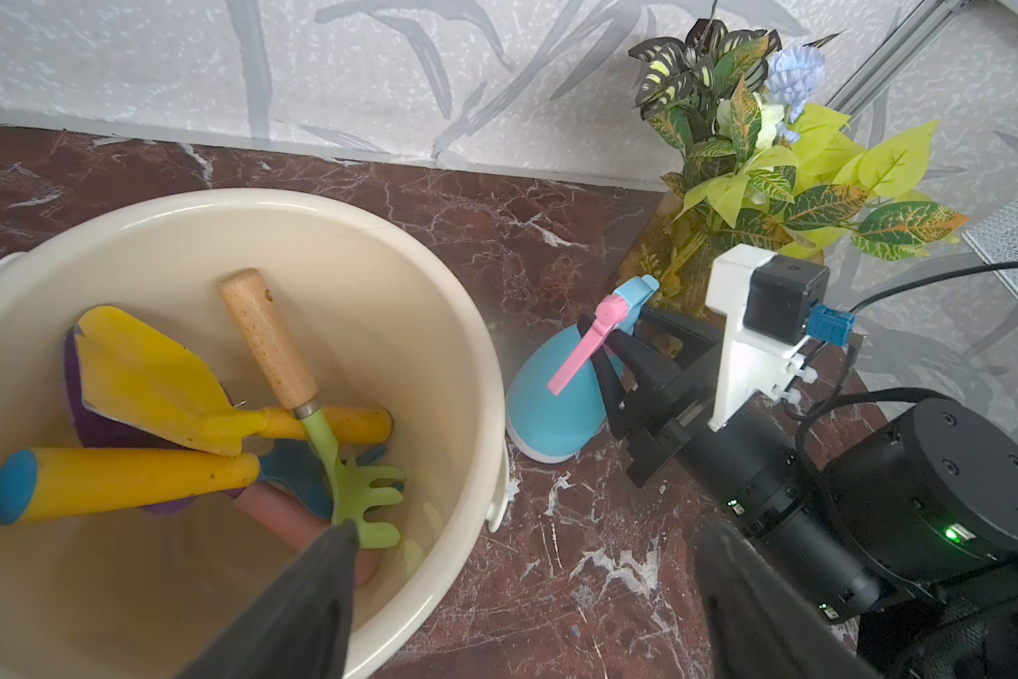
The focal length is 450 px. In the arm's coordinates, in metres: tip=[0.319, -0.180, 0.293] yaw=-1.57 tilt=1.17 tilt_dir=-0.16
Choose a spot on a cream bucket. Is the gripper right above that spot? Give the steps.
Cream bucket: at (460, 322)
Going straight down, the gripper lands at: (428, 605)
Offset right in the picture ≈ 0.002 m
Offset up in the picture ≈ 0.120 m
Picture right, in the arm's axes = (cos(yaw), sin(yaw)) = (cos(-1.57), sin(-1.57)) = (0.001, -1.000)
Picture up, in the arm's axes = (-sin(yaw), cos(yaw)) = (1.000, 0.001)
Move = offset right × picture right + offset up × picture up = 0.002 × (0.001, -1.000) + 0.120 × (1.000, 0.001) = (0.120, -0.002) m
New position = tip + move = (0.319, -0.180) + (0.120, -0.002) = (0.439, -0.182) m
Distance to move = √(0.120² + (-0.002)²) = 0.120 m
Lined up (within 0.02 m)? 0.120 ≥ 0.02, so no
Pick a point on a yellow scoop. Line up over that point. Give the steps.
Yellow scoop: at (147, 372)
Going straight down, the gripper lands at: (428, 605)
Offset right in the picture ≈ -0.140 m
Offset up in the picture ≈ 0.091 m
Picture right, in the arm's axes = (cos(yaw), sin(yaw)) = (cos(-1.57), sin(-1.57)) = (0.001, -1.000)
Picture up, in the arm's axes = (-sin(yaw), cos(yaw)) = (1.000, 0.001)
Move = offset right × picture right + offset up × picture up = -0.140 × (0.001, -1.000) + 0.091 × (1.000, 0.001) = (0.091, 0.140) m
New position = tip + move = (0.319, -0.180) + (0.091, 0.140) = (0.410, -0.040) m
Distance to move = √(0.091² + 0.140²) = 0.167 m
Already lined up (within 0.02 m)? 0.167 ≥ 0.02, so no
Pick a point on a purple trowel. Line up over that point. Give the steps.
Purple trowel: at (73, 366)
Going straight down, the gripper lands at: (428, 605)
Offset right in the picture ≈ -0.159 m
Offset up in the picture ≈ 0.080 m
Picture right, in the arm's axes = (cos(yaw), sin(yaw)) = (cos(-1.57), sin(-1.57)) = (0.001, -1.000)
Picture up, in the arm's axes = (-sin(yaw), cos(yaw)) = (1.000, 0.001)
Move = offset right × picture right + offset up × picture up = -0.159 × (0.001, -1.000) + 0.080 × (1.000, 0.001) = (0.080, 0.159) m
New position = tip + move = (0.319, -0.180) + (0.080, 0.159) = (0.399, -0.021) m
Distance to move = √(0.080² + 0.159²) = 0.178 m
Already lined up (within 0.02 m)? 0.178 ≥ 0.02, so no
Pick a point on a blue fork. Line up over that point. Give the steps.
Blue fork: at (292, 470)
Going straight down, the gripper lands at: (428, 605)
Offset right in the picture ≈ -0.071 m
Offset up in the picture ≈ 0.076 m
Picture right, in the arm's axes = (cos(yaw), sin(yaw)) = (cos(-1.57), sin(-1.57)) = (0.001, -1.000)
Picture up, in the arm's axes = (-sin(yaw), cos(yaw)) = (1.000, 0.001)
Move = offset right × picture right + offset up × picture up = -0.071 × (0.001, -1.000) + 0.076 × (1.000, 0.001) = (0.076, 0.071) m
New position = tip + move = (0.319, -0.180) + (0.076, 0.071) = (0.395, -0.109) m
Distance to move = √(0.076² + 0.071²) = 0.104 m
Already lined up (within 0.02 m)? 0.104 ≥ 0.02, so no
